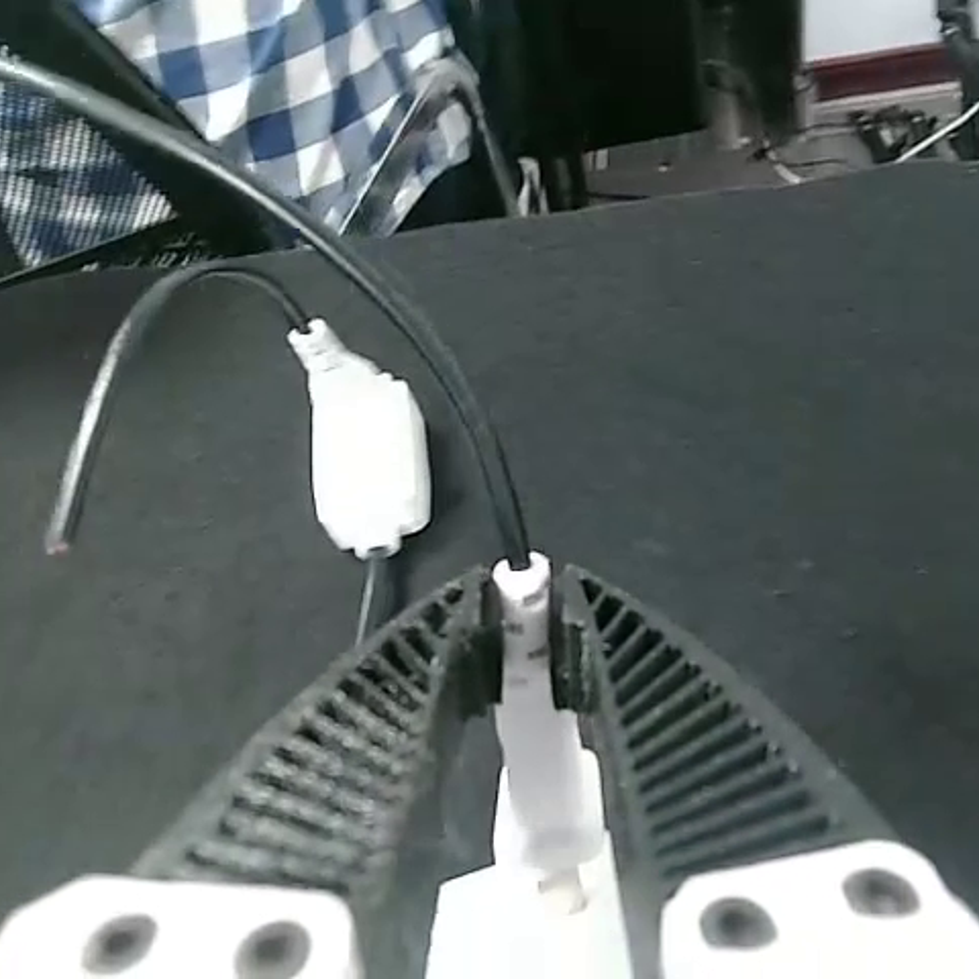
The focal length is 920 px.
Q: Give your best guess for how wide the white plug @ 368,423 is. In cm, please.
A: around 3.2 cm
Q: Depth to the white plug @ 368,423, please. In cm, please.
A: around 26.3 cm
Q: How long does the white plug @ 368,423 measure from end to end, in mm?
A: around 59 mm
